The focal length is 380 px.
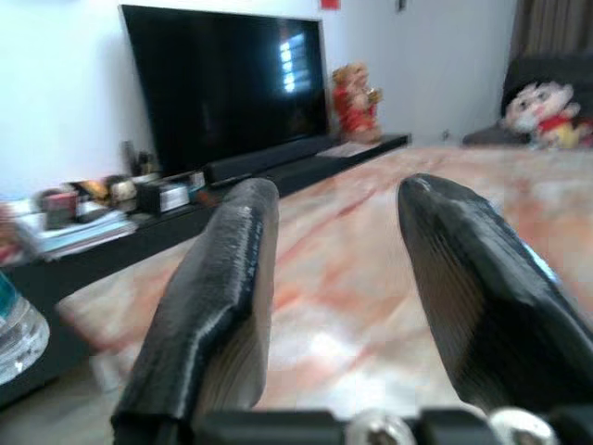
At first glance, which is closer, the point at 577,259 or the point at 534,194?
the point at 577,259

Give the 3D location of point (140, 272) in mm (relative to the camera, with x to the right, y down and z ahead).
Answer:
(-179, 64, 439)

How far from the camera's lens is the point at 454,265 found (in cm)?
6.7

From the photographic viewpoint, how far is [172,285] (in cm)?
6.1

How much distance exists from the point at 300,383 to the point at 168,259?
277 mm

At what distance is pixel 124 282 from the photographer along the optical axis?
0.418m

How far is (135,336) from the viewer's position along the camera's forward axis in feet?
1.043

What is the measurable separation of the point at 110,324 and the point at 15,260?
0.770 meters

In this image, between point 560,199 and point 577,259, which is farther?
point 560,199

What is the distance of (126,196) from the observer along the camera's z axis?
126.2 centimetres

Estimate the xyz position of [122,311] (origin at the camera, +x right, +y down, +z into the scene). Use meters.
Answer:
(-0.163, 0.090, 0.358)

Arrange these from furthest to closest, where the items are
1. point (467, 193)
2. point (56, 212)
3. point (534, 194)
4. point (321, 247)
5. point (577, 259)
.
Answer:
point (56, 212) > point (534, 194) > point (321, 247) > point (577, 259) > point (467, 193)

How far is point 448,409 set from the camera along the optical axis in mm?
52

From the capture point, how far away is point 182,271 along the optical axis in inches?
2.45

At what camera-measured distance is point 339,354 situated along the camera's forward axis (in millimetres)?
263

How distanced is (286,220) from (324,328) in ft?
0.838

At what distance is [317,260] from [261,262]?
1.119 feet

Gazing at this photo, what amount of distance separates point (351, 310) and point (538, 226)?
0.826 feet

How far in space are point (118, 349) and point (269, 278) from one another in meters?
0.287

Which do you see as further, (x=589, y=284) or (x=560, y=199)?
(x=560, y=199)

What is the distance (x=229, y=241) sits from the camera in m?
0.064

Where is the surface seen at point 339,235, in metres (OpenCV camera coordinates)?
(0.054, 0.023, 0.455)

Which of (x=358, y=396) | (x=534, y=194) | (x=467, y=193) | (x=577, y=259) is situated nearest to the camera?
(x=467, y=193)
